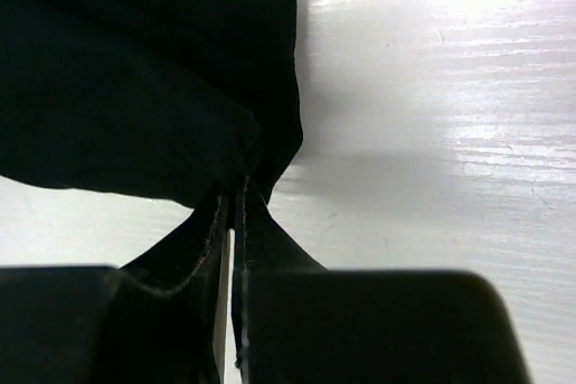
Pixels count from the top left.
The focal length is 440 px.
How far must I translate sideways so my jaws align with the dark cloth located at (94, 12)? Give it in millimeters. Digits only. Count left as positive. 60
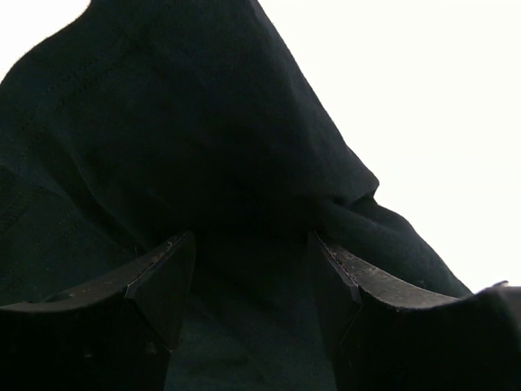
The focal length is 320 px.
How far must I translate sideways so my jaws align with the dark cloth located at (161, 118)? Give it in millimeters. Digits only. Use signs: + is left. 36
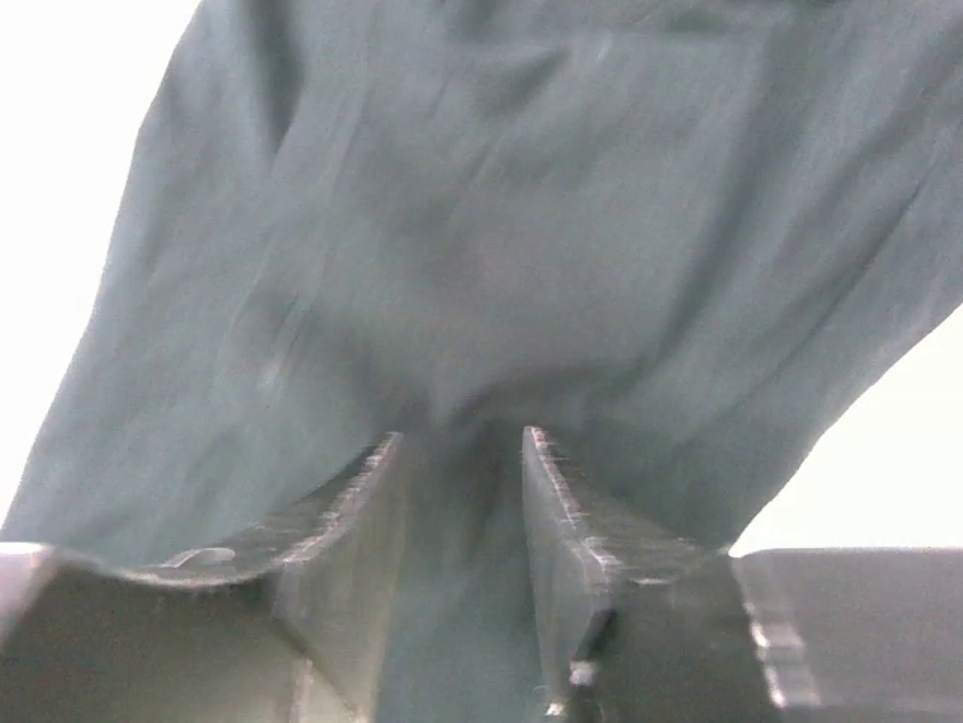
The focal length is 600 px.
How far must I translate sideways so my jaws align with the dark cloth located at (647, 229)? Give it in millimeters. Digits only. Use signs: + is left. -50
